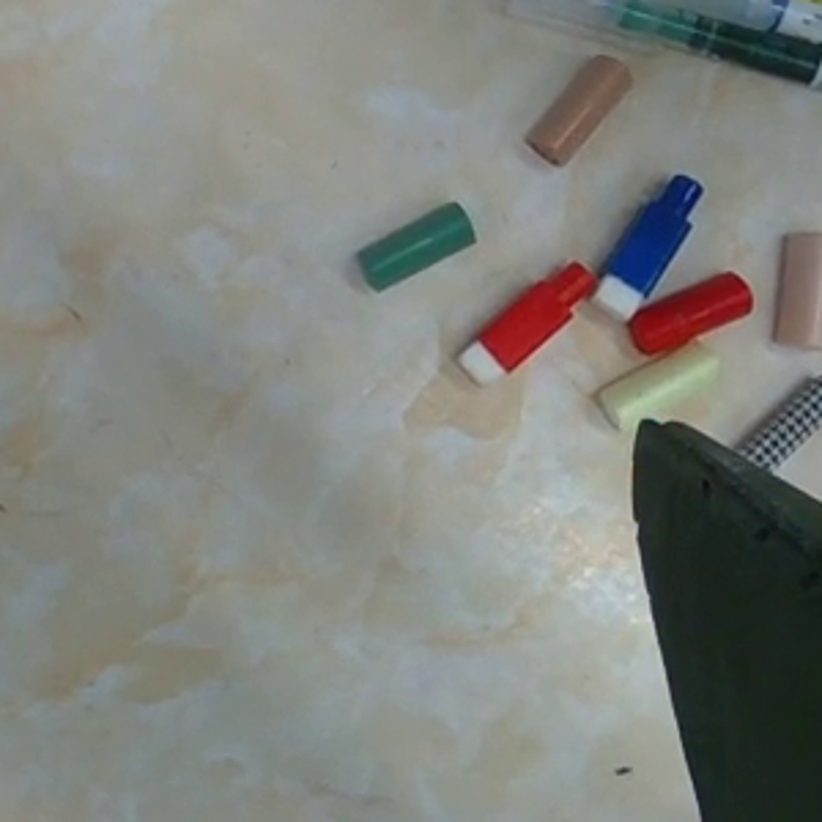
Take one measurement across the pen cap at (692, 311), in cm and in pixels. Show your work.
True size: about 3.4 cm
Edge pixels: (630, 341), (749, 285)
Apparent size = sqrt((749 - 630)^2 + (341 - 285)^2) = 132 px
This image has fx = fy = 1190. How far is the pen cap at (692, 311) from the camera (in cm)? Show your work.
Distance = focal length * true size / apparent size = 1190 * 3.4 / 132 = 30.7 cm
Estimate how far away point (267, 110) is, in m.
0.326
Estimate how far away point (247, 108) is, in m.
0.326
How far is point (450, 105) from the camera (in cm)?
32.3
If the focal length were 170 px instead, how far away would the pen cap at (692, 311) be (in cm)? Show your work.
Distance = focal length * true size / apparent size = 170 * 3.4 / 132 = 4.4 cm
